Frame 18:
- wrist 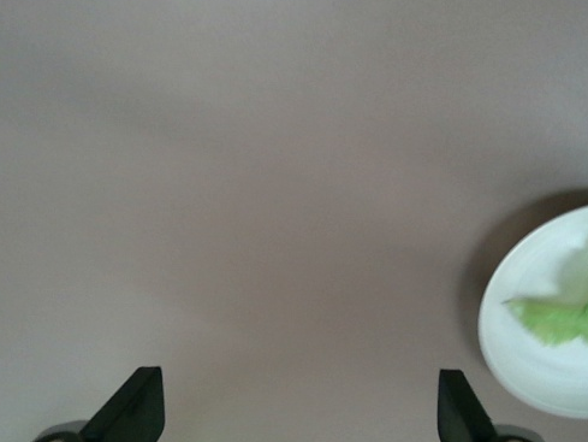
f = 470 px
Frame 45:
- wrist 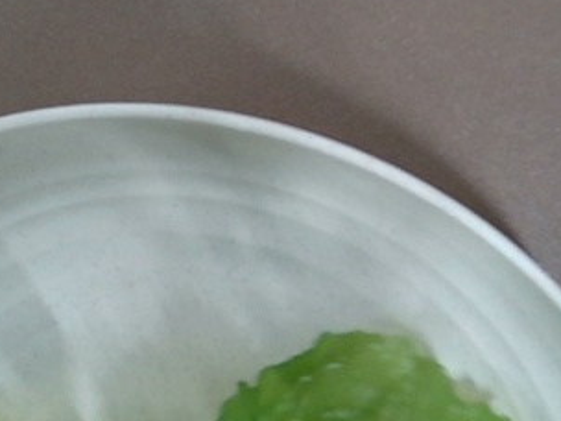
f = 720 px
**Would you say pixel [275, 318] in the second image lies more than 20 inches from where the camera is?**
no

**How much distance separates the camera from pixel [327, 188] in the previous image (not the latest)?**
~17.3 inches

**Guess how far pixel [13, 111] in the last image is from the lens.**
~6.5 inches

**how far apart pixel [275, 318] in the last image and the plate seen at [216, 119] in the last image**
~1.9 inches

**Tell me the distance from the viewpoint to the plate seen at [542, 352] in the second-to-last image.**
~17.5 inches

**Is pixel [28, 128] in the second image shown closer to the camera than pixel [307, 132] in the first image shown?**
yes

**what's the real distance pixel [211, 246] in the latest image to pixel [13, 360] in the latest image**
~2.2 inches

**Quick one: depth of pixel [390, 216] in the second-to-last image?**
~17.2 inches

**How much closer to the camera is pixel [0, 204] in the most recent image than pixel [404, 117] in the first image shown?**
9.8 inches

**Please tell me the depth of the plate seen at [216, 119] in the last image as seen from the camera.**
~5.6 inches

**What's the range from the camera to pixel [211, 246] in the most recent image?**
~6.3 inches

